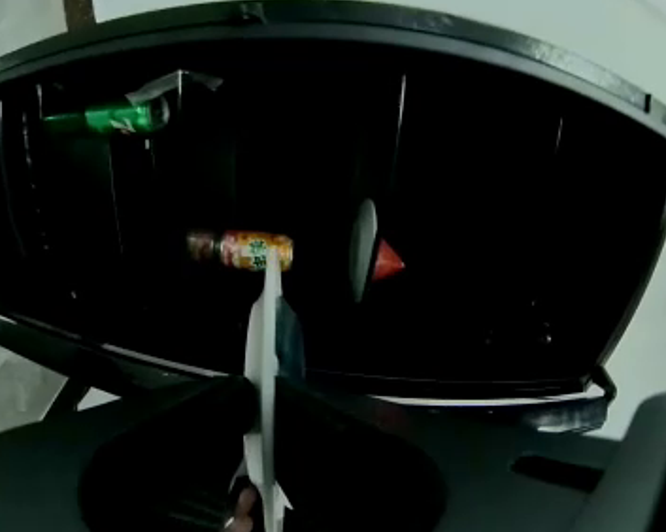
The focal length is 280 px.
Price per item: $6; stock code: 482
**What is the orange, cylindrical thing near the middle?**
It looks like a drink can with green characters on its label.

**Point (206,38) is how far from the camera? Round it.**
Roughly 16cm.

**depth check: point (402,19) vs point (0,155), which is farther**
Point (0,155).

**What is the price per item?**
The price per item is $6.

**depth from camera for the green bottle near (110,114)
Round it.**
Roughly 27cm.

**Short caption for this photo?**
Items inside a dark container

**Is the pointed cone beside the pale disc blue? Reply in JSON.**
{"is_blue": false, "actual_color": "red"}

